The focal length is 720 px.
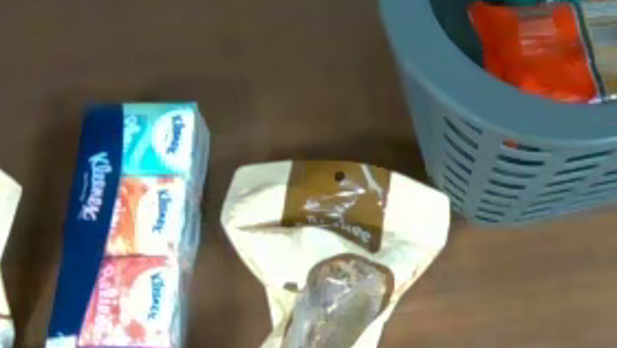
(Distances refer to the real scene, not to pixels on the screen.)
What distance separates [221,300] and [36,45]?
0.25 m

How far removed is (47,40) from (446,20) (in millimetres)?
308

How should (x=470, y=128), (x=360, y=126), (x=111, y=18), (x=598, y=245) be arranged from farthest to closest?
(x=111, y=18) > (x=360, y=126) > (x=598, y=245) > (x=470, y=128)

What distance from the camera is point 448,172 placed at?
413 millimetres

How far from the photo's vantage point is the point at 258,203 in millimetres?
485

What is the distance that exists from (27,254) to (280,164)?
0.18 m

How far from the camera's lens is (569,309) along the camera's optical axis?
48.2 centimetres

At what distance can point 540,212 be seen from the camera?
1.517ft

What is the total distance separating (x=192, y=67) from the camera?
1.901ft

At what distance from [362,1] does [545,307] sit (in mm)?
286

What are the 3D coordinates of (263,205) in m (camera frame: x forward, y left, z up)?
(0.483, 0.027, -0.021)

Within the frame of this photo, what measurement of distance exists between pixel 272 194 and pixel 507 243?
0.17 m

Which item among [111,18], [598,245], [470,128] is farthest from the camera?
[111,18]

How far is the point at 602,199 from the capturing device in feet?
1.54

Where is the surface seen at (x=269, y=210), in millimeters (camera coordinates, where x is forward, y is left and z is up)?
(481, 23, -23)

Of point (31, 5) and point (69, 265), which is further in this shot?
point (31, 5)

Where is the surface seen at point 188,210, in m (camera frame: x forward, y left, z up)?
(0.487, 0.075, -0.023)

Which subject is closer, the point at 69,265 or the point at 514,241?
the point at 69,265

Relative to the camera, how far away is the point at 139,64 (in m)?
0.58

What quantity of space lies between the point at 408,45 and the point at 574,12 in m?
0.23

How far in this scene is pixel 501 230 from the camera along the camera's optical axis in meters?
0.51

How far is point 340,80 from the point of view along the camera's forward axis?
564 mm

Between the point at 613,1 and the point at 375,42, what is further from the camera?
the point at 375,42
